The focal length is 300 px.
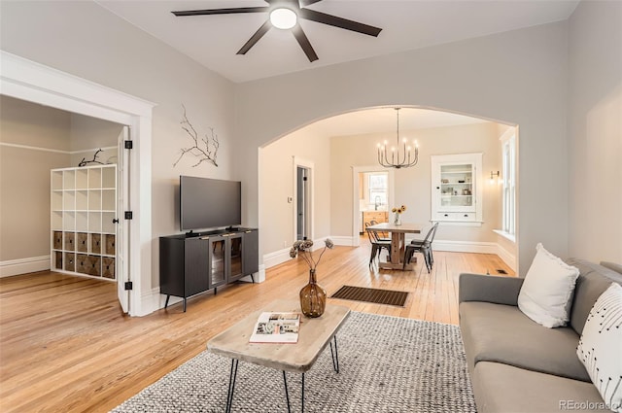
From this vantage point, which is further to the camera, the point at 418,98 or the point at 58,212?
the point at 58,212

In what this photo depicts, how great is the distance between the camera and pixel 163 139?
11.7 feet

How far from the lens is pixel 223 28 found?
10.6 feet

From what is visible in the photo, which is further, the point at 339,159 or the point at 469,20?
the point at 339,159

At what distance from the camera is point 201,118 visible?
13.6 ft

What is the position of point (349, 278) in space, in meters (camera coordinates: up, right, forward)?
(-1.15, 0.62, 4.80)

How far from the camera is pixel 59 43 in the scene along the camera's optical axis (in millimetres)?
2605

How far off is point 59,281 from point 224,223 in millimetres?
2871

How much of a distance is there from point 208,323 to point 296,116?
9.58ft

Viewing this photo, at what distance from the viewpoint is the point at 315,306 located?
1996 mm

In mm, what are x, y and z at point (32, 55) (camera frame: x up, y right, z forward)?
(1218, -2252, 2424)

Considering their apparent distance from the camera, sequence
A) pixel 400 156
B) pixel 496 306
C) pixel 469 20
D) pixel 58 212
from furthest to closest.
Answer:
pixel 400 156
pixel 58 212
pixel 469 20
pixel 496 306

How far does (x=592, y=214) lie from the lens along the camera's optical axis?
2562 millimetres

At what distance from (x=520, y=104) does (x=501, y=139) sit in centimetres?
381

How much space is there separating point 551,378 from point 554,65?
10.5ft

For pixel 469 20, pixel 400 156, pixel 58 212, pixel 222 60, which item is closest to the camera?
pixel 469 20

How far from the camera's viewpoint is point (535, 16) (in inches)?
118

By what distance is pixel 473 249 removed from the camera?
23.4 feet

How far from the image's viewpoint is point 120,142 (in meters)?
3.52

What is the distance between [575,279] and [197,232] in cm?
381

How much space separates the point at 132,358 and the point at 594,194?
13.2 feet

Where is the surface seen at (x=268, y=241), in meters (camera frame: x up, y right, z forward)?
(-0.66, -0.80, 5.68)

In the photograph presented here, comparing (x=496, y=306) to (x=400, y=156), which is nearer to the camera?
(x=496, y=306)
